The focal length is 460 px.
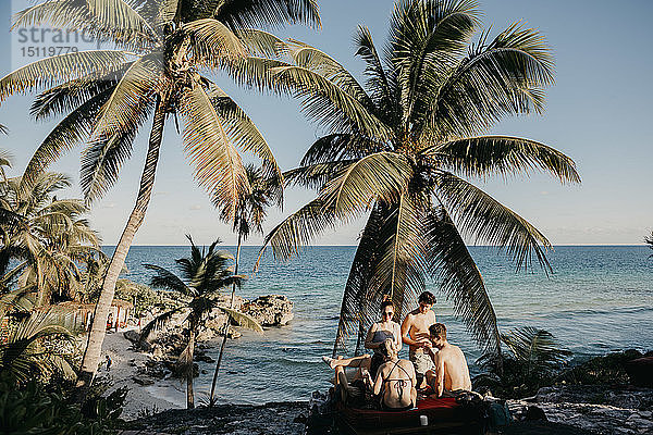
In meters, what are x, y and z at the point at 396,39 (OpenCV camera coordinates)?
(1.73, -4.38, 11.38)

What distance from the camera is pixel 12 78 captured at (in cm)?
911

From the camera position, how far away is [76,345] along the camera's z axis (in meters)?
19.7

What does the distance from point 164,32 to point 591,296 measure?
5863 cm

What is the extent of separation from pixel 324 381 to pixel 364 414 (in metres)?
19.3

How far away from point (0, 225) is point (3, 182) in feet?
7.00

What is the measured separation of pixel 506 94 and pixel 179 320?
29.6 m

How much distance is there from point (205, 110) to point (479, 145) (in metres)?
5.59

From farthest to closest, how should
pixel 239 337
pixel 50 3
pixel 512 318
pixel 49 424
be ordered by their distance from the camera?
pixel 512 318 > pixel 239 337 > pixel 50 3 > pixel 49 424

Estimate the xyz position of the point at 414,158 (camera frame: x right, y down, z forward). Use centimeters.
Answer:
(200, -135, 1054)

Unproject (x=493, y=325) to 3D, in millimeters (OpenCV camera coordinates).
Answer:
(3782, 2451, 10461)

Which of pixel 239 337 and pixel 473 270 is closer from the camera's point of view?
pixel 473 270

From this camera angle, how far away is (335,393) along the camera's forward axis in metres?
6.61

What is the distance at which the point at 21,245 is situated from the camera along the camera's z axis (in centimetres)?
1672

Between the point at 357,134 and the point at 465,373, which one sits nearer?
the point at 465,373

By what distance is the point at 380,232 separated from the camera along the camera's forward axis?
10.6m

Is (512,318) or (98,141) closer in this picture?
(98,141)

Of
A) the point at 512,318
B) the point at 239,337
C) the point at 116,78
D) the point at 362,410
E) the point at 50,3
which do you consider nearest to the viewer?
the point at 362,410

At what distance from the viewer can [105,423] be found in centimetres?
584

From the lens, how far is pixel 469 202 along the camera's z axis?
33.2 feet

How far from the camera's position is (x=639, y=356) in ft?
45.6

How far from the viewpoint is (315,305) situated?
51688 mm

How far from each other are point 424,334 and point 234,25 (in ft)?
24.3
